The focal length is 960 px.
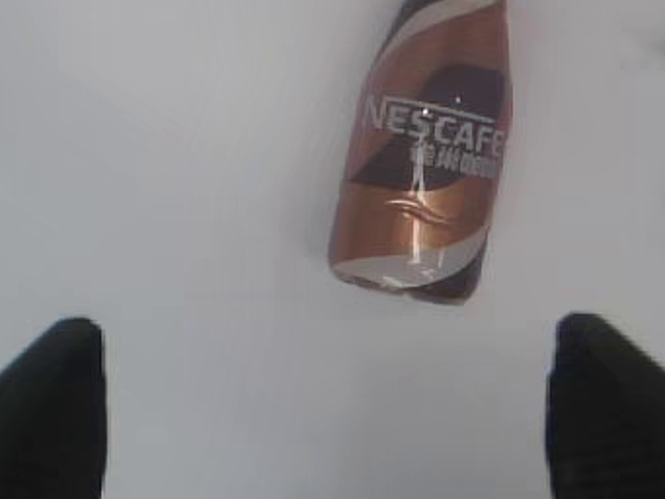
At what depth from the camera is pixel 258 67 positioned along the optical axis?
387 millimetres

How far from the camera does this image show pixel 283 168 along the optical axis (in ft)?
1.28

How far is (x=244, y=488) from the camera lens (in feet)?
1.32

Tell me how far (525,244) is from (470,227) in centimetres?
6.1

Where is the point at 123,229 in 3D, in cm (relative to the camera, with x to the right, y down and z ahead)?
(-8.5, -0.8, 39.2)

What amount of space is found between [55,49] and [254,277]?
0.12 meters

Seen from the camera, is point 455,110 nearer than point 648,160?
Yes

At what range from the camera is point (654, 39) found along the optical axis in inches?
15.36

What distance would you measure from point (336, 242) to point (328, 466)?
10.2cm

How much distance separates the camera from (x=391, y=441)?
1.322ft

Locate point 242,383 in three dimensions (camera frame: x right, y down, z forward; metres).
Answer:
(-0.037, 0.054, 0.399)

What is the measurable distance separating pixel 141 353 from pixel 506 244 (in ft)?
0.51

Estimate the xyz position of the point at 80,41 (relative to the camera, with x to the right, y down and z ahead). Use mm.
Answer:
(-103, -85, 385)

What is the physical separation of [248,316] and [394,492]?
9.2cm

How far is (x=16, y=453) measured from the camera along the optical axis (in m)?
0.09

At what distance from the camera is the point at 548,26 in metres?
0.39

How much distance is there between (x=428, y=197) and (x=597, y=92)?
0.10 m

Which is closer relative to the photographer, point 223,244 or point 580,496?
point 580,496

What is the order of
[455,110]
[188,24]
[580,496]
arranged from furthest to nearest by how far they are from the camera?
1. [188,24]
2. [455,110]
3. [580,496]

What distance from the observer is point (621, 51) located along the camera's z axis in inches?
15.37

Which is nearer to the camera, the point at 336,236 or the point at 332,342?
the point at 336,236

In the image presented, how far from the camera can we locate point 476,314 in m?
0.40

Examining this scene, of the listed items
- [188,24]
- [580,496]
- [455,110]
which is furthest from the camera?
[188,24]
